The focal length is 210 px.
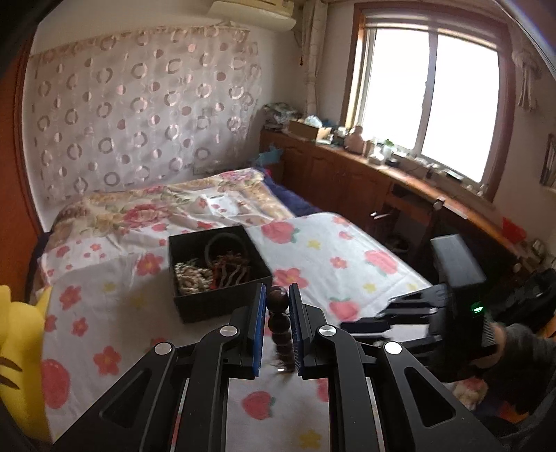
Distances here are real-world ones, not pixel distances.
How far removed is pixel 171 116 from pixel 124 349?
6.509 feet

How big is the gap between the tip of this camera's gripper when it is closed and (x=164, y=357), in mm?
82

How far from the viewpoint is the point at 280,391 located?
0.195m

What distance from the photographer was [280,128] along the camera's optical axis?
2.022 metres

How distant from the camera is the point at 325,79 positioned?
1743mm

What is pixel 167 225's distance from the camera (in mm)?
883

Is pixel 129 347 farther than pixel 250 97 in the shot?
No

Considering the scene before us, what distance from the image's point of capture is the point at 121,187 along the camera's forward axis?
158.2 centimetres

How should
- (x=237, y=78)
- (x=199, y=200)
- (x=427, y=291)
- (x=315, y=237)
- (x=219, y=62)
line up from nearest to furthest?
(x=427, y=291) → (x=315, y=237) → (x=199, y=200) → (x=219, y=62) → (x=237, y=78)

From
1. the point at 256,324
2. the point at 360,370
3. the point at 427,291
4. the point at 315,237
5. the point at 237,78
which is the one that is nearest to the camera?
the point at 360,370

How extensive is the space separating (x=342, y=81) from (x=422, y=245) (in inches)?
69.80

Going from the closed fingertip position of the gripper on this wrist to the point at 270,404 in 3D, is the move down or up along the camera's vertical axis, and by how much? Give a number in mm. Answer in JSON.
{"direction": "down", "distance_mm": 148}

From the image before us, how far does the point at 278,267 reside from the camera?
36.8 centimetres

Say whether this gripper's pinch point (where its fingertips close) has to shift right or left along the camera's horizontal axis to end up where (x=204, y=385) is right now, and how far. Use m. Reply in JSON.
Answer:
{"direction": "left", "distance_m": 0.022}

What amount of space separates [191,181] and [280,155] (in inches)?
38.99

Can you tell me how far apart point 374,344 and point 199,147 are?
84.58 inches

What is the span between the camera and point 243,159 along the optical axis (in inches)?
86.90

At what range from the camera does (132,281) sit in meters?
0.287

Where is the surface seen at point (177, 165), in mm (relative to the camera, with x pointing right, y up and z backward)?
(-983, 695, -1850)

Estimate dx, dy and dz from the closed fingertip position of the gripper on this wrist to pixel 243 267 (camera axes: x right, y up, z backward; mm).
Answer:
(-53, -13, -195)

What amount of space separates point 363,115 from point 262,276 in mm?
2097

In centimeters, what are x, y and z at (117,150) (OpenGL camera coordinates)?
(-142.2, 76.5, -138.3)

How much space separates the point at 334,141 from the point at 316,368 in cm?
200.7

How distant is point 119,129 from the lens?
1293mm

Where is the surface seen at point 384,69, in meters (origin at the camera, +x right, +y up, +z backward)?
(0.998, 1.562, -1.346)

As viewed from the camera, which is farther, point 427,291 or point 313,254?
point 313,254

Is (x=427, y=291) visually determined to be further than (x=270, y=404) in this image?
Yes
